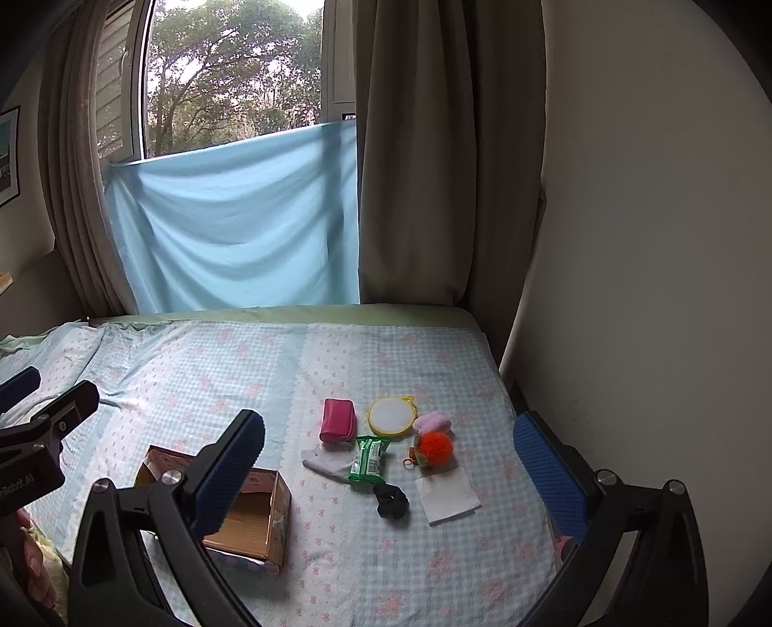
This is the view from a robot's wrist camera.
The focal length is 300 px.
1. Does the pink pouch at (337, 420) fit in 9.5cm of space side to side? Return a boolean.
true
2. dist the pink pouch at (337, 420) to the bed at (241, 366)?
approx. 36.9cm
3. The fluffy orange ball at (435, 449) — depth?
approx. 53.4cm
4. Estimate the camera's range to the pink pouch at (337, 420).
approx. 61.3cm
